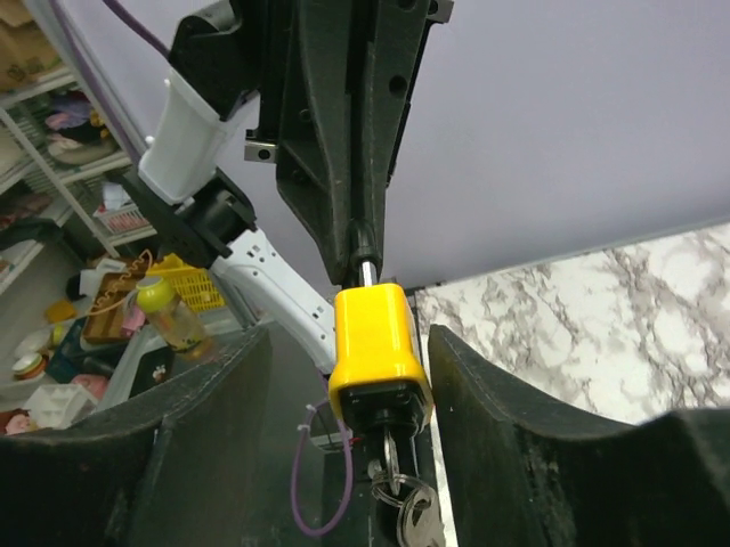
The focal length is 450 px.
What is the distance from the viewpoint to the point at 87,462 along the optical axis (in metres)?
0.052

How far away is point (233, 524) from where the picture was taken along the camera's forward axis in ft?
0.342

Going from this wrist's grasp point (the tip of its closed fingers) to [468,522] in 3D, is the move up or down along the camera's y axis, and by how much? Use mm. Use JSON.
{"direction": "down", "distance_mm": 32}

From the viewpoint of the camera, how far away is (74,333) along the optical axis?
2.135 metres

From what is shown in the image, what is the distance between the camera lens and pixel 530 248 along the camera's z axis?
82.7cm

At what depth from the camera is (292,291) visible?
0.527 metres

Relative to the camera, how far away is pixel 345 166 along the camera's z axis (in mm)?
177

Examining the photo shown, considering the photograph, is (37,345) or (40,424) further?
(37,345)

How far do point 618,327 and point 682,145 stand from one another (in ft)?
1.057

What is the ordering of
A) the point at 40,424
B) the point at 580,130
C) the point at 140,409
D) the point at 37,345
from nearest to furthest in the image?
the point at 140,409 → the point at 580,130 → the point at 40,424 → the point at 37,345

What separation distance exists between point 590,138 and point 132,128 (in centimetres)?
68.9

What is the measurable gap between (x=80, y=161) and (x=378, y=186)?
2401 mm

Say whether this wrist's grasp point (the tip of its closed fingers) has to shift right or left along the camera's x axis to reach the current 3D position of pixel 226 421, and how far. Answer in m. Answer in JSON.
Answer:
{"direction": "left", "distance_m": 0.026}

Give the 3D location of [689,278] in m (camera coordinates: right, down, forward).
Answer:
(0.486, 0.004, 0.669)

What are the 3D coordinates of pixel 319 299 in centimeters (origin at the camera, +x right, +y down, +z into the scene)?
(-5.9, 2.8, 54.6)

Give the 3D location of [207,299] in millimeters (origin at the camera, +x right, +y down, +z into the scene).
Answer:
(-697, 100, 1934)

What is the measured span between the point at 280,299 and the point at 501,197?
43.8cm

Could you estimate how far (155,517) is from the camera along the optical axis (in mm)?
69

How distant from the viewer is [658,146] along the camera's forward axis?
706 mm

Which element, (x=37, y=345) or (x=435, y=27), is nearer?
(x=435, y=27)

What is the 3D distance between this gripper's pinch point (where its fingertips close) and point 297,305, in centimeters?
38.4

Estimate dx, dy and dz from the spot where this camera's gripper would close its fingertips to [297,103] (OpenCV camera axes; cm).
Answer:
(-2.6, -9.7, 5.0)

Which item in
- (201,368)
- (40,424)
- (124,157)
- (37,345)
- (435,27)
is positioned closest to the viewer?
(201,368)

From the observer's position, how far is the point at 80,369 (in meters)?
1.999

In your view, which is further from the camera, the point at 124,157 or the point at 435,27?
the point at 124,157

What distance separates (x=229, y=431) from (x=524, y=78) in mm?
672

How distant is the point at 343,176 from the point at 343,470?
1.708 ft
